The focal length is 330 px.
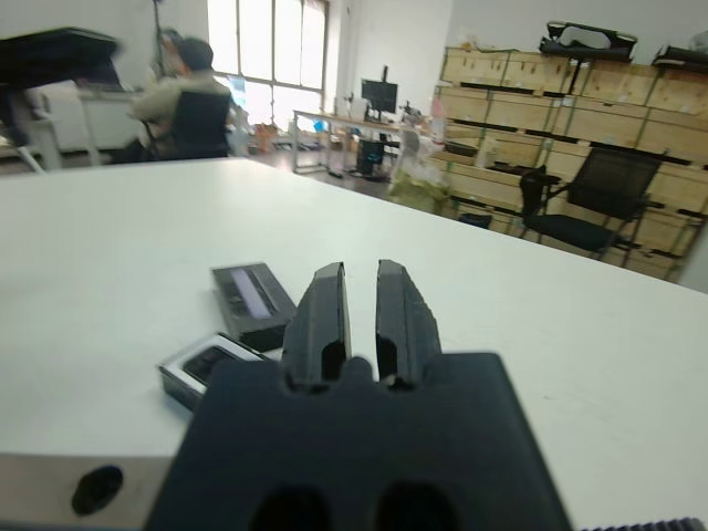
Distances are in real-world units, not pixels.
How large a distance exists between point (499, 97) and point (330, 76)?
313.3 cm

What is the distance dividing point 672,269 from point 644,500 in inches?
112.89

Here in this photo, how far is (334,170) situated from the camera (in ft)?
15.670

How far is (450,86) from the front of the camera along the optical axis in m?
3.115

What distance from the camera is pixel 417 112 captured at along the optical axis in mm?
4263

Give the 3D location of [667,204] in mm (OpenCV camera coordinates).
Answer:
(2061, -545, 2202)

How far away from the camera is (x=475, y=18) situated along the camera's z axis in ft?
9.405

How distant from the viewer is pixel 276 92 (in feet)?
15.253

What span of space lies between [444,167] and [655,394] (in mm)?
2913

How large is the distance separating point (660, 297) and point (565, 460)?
0.404m

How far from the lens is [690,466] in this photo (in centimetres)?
21.6

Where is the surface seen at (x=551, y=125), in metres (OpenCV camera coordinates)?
(1.462, -1.247, 2.574)

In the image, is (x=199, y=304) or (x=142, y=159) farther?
(x=142, y=159)

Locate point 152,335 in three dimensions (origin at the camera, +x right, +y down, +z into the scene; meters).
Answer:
(-0.175, 0.043, 0.269)

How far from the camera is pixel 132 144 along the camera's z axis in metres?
2.317

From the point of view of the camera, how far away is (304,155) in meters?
5.069

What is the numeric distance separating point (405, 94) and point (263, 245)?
15.229ft

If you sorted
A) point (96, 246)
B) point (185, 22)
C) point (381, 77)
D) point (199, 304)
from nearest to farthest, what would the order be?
point (199, 304) < point (96, 246) < point (185, 22) < point (381, 77)

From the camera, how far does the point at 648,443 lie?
0.759ft

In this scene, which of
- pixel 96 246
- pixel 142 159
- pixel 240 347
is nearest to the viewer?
pixel 240 347

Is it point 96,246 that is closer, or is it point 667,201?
point 96,246

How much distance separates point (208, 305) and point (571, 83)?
3271mm

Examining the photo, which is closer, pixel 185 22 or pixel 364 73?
pixel 185 22
